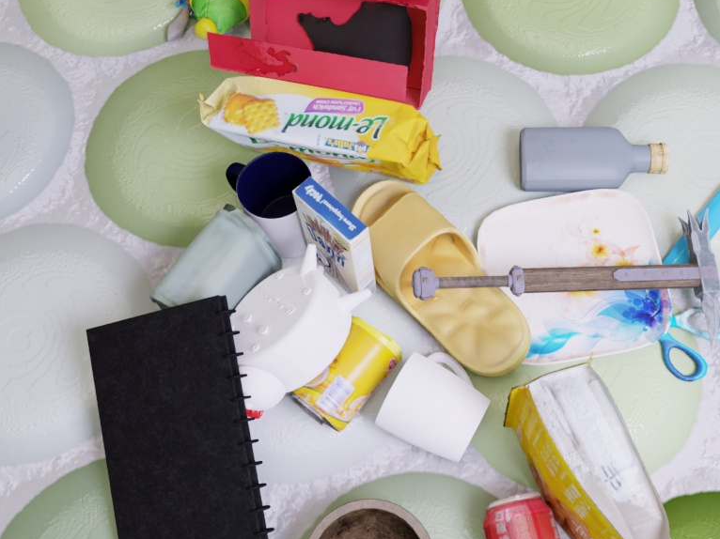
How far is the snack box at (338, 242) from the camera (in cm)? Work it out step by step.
Edges: (299, 185), (373, 287)
Physical span ≈ 12.7 cm
Apparent span = √((373 - 299)² + (287 - 185)²) = 126 px
Focal length ≈ 860 px
Distance from the camera = focal length · physical span / apparent span = 860 · 12.7 / 126 = 86.7 cm
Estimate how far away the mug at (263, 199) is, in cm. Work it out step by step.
Edges: (281, 152), (282, 259)
Physical span ≈ 11.5 cm
Apparent span = √((282 - 281)² + (259 - 152)²) = 107 px
Distance from the camera = focal length · physical span / apparent span = 860 · 11.5 / 107 = 92.4 cm
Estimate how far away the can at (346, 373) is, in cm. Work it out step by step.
Edges: (383, 332), (315, 417)
Physical span ≈ 10.8 cm
Apparent span = √((383 - 315)² + (417 - 332)²) = 109 px
Distance from the camera = focal length · physical span / apparent span = 860 · 10.8 / 109 = 85.2 cm
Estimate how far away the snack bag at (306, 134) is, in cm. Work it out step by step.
Edges: (199, 100), (439, 152)
Physical span ≈ 26.0 cm
Apparent span = √((439 - 199)² + (152 - 100)²) = 246 px
Distance from the camera = focal length · physical span / apparent span = 860 · 26.0 / 246 = 90.9 cm
